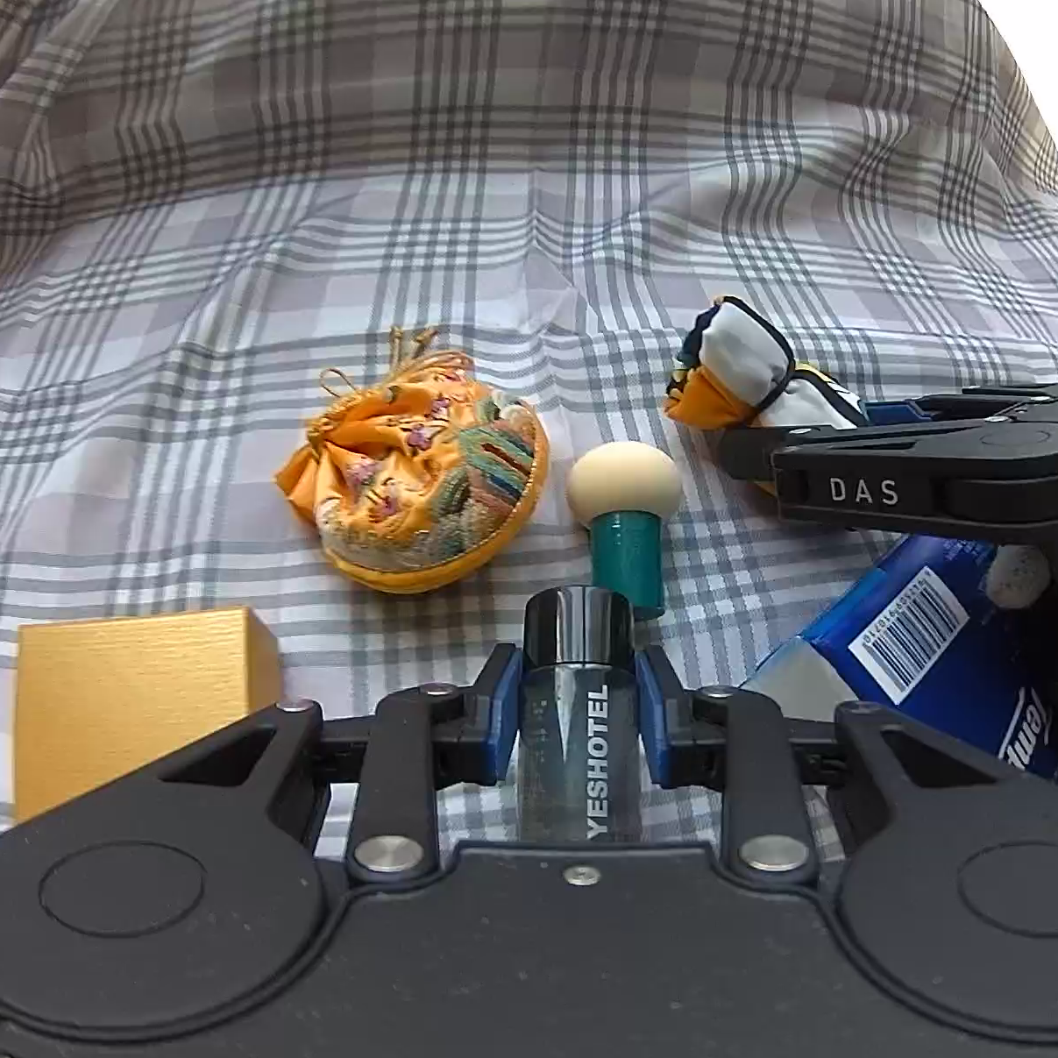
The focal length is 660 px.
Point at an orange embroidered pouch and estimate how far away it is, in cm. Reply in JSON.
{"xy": [422, 486], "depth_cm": 18.4}
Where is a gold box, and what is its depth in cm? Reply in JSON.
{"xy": [132, 700], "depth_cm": 14.5}
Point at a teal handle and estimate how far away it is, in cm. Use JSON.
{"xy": [627, 558], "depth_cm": 20.5}
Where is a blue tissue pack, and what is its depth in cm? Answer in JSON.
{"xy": [921, 656], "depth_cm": 15.9}
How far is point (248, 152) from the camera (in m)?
0.322
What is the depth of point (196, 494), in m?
0.221
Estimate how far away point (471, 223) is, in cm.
32.9
